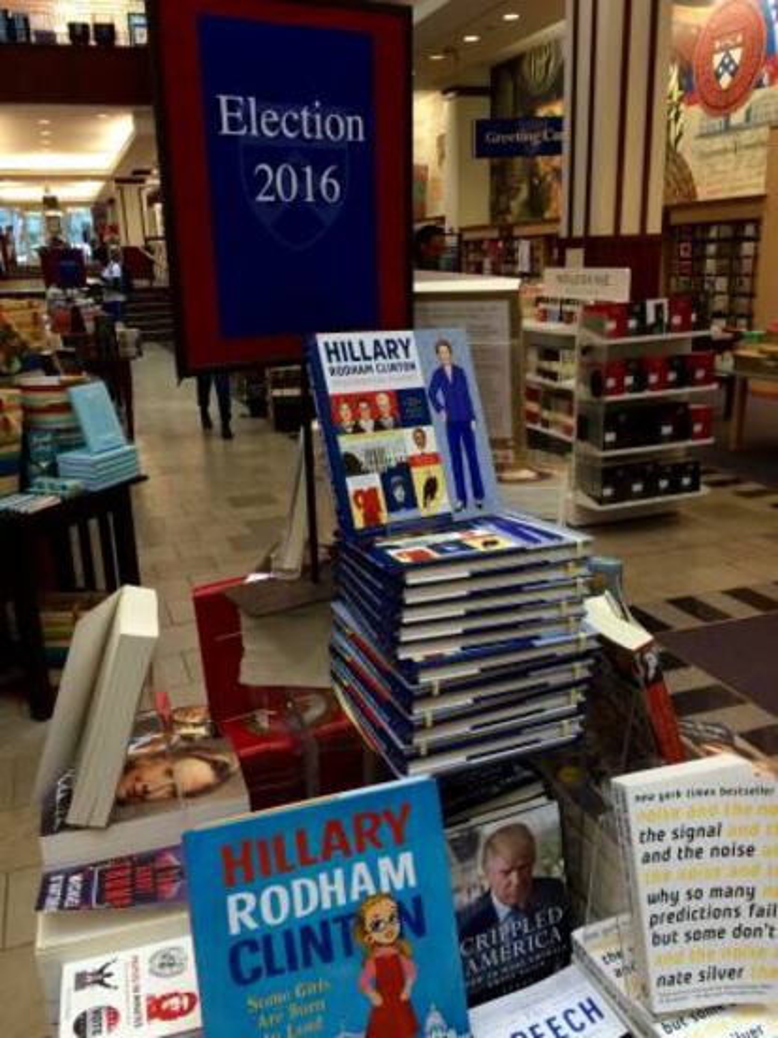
> Check which is bigger: the stack of blue books at 442,565 or the white book at 113,706.
[a] the white book [b] the stack of blue books
[b]
> will need to grip the stack of blue books at 442,565, how wide is it
[a] 0.40 m [b] 0.24 m [c] 0.15 m
[b]
> From this photo, how wide is the blue book cover at 327,918?
[a] 0.39 m [b] 0.13 m [c] 0.67 m [d] 0.22 m
[d]
> what is distance of the stack of blue books at 442,565 to the camera
[a] 1.28 m [b] 2.30 m
[a]
> what's the real distance the white book at 113,706 to the white book cover at 132,993
[a] 0.72 m [b] 0.26 m [c] 1.20 m [d] 0.43 m
[b]
